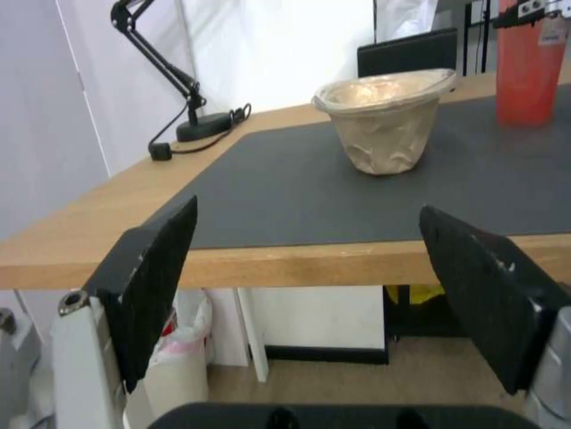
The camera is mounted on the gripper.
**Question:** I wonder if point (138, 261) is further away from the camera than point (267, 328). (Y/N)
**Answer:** N

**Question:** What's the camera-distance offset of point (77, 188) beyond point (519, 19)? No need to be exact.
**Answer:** 665 mm

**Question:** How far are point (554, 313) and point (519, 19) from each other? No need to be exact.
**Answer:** 348 mm

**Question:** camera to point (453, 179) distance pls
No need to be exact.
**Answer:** 280 mm

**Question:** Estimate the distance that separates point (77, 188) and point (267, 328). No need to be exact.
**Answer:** 793 mm

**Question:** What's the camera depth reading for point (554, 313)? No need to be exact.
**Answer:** 71 mm

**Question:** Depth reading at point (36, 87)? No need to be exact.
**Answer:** 859 mm

